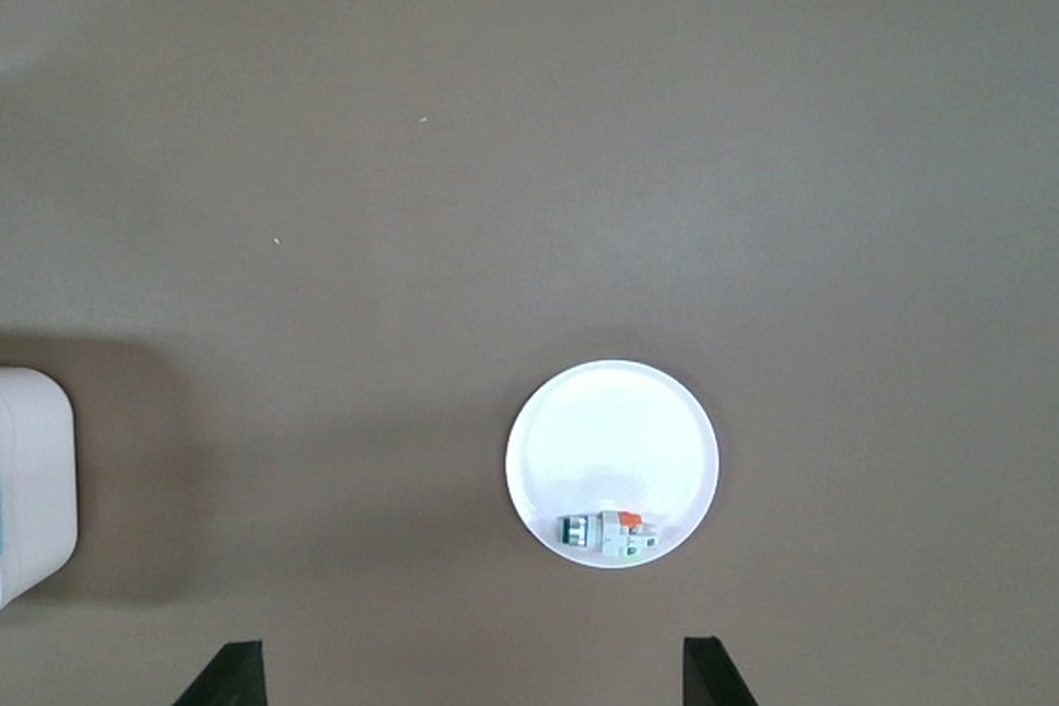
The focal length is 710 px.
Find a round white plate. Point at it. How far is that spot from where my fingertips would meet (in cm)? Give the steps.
Where the fingertips would meet: at (474, 653), depth ≈ 16.4 cm
Round white plate: at (613, 436), depth ≈ 63.1 cm
Ahead = object depth − fingertip depth = 63.1 − 16.4 = 46.7 cm
Right of the fingertips ≈ 9.2 cm
Down from the fingertips ≈ -2.3 cm
Total distance = √(ahead² + right² + down²) = √(46.7² + 9.2² + (-2.3)²) = 47.7 cm
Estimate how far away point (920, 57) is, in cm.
58.8
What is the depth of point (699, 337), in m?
0.62
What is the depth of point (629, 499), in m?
0.64
